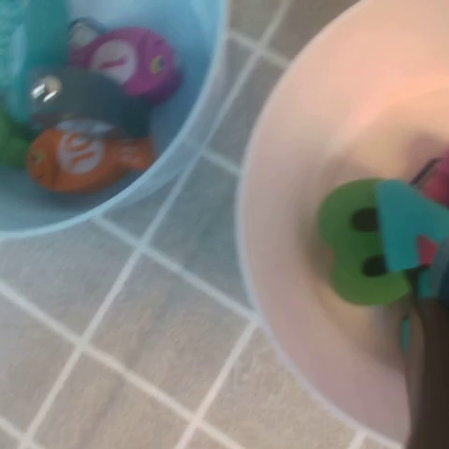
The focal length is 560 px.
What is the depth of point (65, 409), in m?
0.197
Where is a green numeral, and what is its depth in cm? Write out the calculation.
Location: (356, 244)
Opposite edges: (343, 185), (376, 304)
Apparent size = √((376 − 343)² + (304 − 185)²) = 123 px
Real size ≈ 3.7 cm
Distance = focal length × real size ÷ apparent size = 560 × 3.7 ÷ 123 = 16.8 cm
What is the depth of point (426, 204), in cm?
15.5
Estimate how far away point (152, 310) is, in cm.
19.4
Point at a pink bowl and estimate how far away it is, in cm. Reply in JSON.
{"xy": [374, 111], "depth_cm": 18.1}
